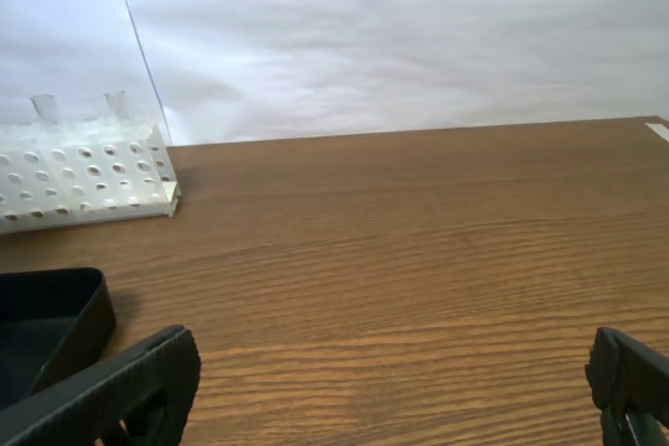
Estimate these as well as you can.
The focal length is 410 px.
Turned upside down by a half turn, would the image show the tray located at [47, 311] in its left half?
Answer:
No
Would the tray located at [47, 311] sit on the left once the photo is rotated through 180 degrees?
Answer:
No
